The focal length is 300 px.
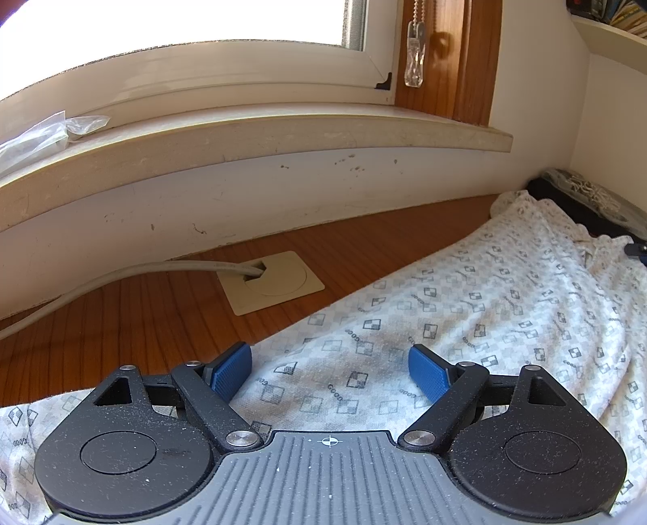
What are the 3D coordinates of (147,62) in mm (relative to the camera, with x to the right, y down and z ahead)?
(-172, -201, 195)

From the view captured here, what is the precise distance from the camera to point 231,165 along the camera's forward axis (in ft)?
0.721

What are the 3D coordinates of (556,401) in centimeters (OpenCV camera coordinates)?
(6.9, 3.9, 6.5)

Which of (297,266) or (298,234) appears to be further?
(298,234)

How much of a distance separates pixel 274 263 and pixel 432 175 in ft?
0.759

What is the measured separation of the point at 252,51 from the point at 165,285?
9.81 inches

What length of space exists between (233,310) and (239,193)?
3.98 inches

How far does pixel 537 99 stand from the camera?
37.6 centimetres

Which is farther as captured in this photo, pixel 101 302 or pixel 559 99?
pixel 559 99

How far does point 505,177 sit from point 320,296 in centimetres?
43.2

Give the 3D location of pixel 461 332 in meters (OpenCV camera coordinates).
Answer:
(0.080, 0.036, 0.167)

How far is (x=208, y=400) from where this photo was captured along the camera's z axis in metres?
0.076

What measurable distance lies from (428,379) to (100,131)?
0.961 feet

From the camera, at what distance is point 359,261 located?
25.1cm

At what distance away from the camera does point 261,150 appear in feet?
0.621

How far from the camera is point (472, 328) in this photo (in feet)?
0.557

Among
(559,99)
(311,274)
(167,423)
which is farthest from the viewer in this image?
(559,99)

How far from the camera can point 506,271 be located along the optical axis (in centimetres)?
22.3

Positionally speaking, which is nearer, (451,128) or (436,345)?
(436,345)

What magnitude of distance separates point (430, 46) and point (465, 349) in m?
0.353

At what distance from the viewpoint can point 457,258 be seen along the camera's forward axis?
0.237 meters

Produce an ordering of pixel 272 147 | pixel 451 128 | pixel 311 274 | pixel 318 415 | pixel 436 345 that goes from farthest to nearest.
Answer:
pixel 451 128 → pixel 311 274 → pixel 272 147 → pixel 436 345 → pixel 318 415

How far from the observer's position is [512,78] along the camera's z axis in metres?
0.316
